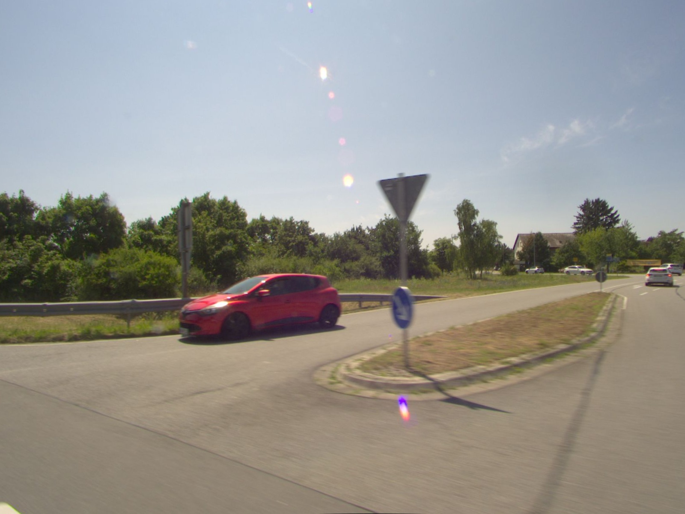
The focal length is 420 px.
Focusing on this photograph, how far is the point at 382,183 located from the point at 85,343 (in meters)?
7.68

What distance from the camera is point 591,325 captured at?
10.2 meters

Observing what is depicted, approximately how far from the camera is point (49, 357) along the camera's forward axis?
26.2 feet

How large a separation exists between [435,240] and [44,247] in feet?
168

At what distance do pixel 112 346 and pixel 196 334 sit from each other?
1.77 metres

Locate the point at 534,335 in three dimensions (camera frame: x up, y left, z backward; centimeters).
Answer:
(-160, -408, -866)

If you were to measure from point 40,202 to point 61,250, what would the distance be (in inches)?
161

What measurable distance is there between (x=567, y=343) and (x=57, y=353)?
9944mm

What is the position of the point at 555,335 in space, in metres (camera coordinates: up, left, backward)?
(-1.59, -4.50, -8.60)

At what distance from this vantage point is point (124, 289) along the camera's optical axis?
29215 mm

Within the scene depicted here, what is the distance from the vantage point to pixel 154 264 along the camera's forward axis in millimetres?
31650

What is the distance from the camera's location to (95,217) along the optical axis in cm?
3934

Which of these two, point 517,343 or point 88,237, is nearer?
point 517,343

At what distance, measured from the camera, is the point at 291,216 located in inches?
2361

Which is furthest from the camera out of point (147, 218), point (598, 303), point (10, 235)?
point (147, 218)

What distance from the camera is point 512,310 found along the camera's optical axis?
15368 millimetres

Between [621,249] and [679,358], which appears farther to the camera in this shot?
[621,249]

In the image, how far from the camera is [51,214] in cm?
3644

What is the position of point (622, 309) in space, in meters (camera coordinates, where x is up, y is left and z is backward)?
(-1.93, -10.79, -15.49)

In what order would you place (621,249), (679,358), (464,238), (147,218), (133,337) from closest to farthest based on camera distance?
(679,358) → (133,337) → (147,218) → (464,238) → (621,249)

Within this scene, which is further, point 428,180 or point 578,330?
point 578,330

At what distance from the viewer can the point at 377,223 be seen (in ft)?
215

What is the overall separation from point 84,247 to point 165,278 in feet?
38.7
